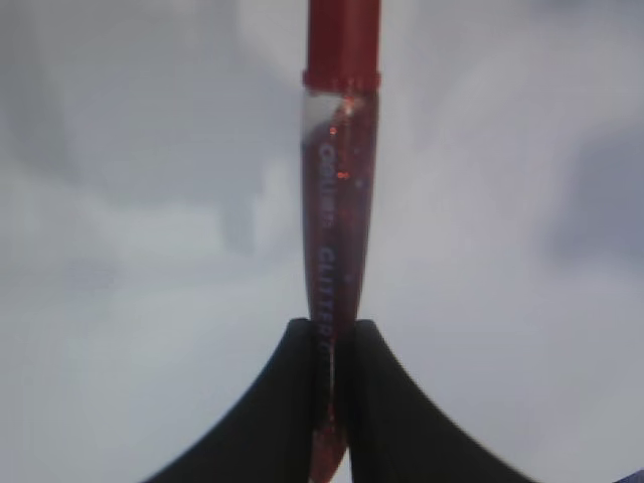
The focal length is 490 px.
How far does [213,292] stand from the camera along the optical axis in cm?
21.8

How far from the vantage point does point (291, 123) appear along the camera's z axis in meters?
0.199

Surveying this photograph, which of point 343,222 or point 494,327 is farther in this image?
point 494,327

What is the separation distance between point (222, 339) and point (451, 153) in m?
0.129

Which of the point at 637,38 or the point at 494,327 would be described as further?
the point at 494,327

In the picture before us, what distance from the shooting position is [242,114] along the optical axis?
197 millimetres

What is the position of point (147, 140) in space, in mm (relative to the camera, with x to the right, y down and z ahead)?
(-70, -34, 197)

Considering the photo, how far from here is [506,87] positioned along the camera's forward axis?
7.91 inches

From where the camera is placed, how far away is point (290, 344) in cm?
10.3

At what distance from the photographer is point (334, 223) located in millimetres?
92

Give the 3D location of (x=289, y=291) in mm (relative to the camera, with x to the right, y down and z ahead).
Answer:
(-15, 29, 220)

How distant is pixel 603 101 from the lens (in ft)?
0.673

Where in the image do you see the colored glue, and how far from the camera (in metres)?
(339,200), 0.091 metres

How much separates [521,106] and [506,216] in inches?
1.84

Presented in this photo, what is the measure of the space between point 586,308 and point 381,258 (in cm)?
10.0

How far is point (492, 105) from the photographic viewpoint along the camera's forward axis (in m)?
0.203

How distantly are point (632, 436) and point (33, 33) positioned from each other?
32.8 cm
